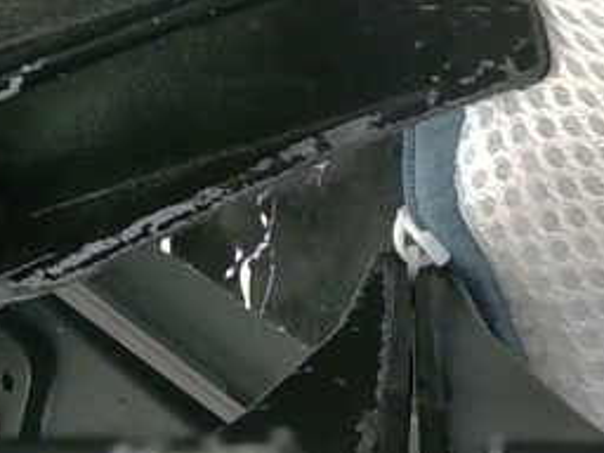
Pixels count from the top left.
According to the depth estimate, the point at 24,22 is 11.0 centimeters from the camera.
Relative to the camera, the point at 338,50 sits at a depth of 11.5 centimeters.
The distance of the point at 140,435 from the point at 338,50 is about 21.0 centimeters.
